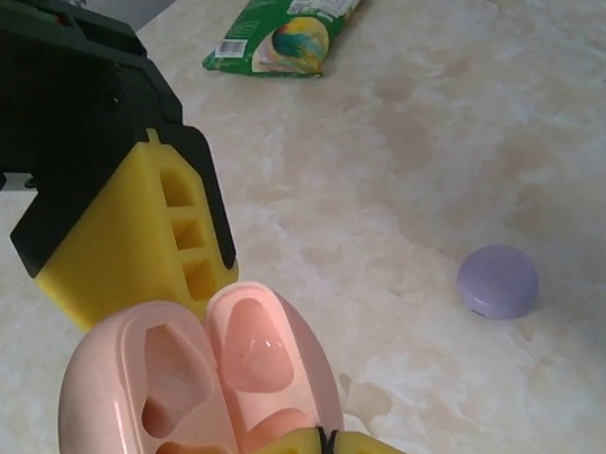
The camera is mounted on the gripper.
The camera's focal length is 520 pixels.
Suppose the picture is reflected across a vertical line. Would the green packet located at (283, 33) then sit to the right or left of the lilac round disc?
Right.
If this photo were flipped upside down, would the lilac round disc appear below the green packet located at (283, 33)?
No.
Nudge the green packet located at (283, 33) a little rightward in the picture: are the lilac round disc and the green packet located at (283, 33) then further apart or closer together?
Closer together.
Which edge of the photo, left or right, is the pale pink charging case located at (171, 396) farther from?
Right.
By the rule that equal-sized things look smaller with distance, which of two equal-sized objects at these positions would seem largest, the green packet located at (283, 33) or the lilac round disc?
The lilac round disc.
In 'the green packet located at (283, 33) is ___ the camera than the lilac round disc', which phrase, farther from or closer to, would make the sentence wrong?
Closer to.
